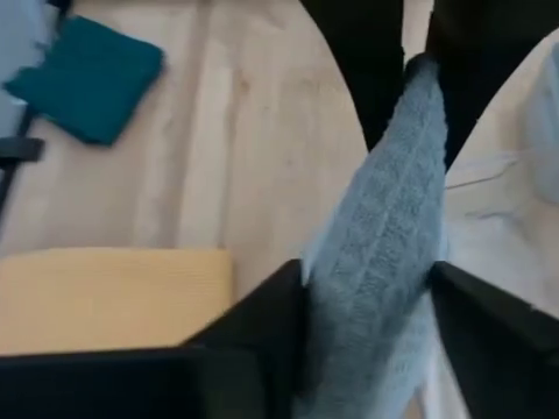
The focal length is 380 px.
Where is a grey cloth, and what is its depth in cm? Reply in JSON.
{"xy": [373, 256], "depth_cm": 9.2}
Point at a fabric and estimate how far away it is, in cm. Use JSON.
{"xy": [91, 80], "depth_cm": 40.7}
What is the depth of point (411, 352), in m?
0.109
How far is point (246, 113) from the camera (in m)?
0.414
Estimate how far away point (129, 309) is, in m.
0.324
